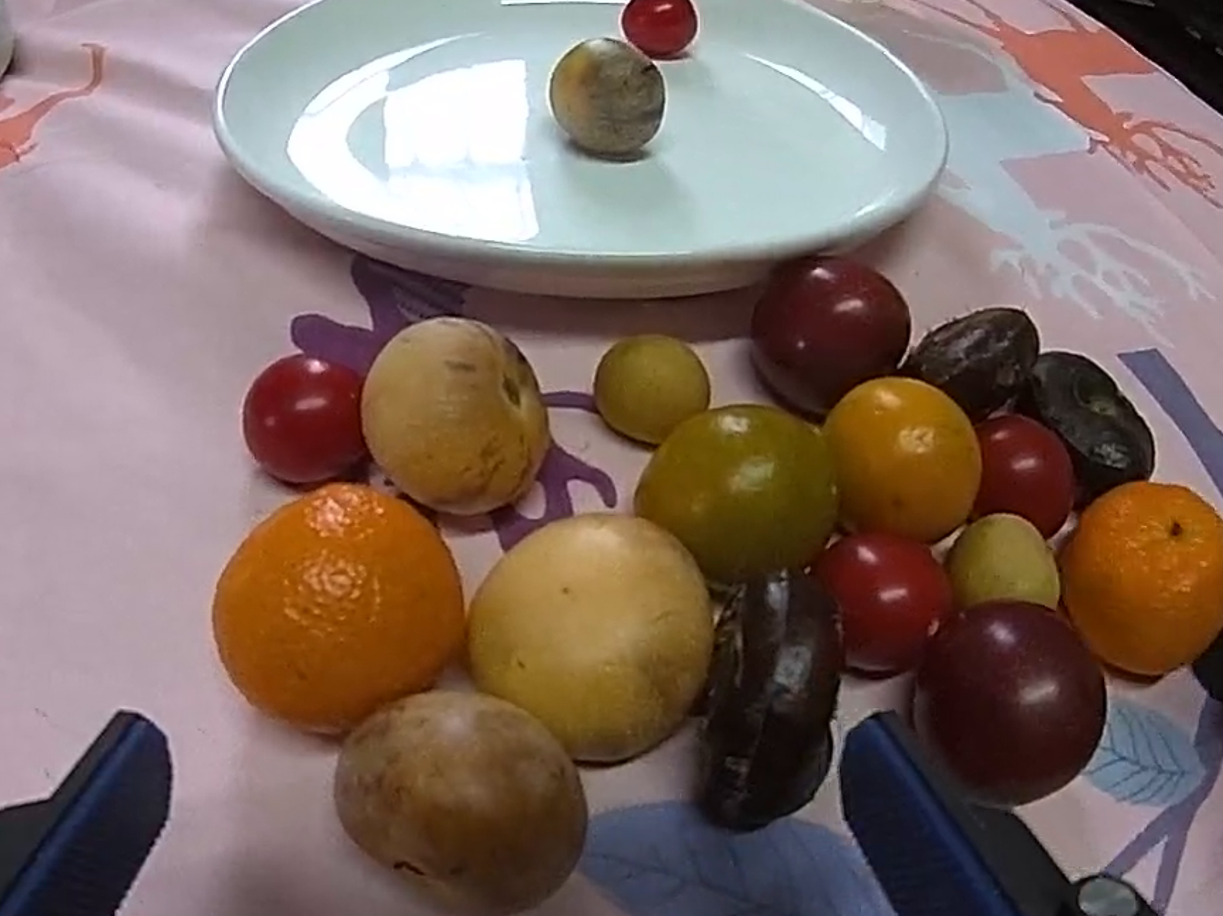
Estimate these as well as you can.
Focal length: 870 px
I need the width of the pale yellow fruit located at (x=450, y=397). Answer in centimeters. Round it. It measures about 4 centimeters.
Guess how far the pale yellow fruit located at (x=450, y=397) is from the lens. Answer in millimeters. Around 171 millimeters.
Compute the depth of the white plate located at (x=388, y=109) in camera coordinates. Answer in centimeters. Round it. Roughly 30 centimeters from the viewpoint.
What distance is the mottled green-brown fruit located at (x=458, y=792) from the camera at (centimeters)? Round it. Roughly 12 centimeters.
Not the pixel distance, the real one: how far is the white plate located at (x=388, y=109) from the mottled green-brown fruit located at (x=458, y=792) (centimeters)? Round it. Straight line: 26 centimeters.
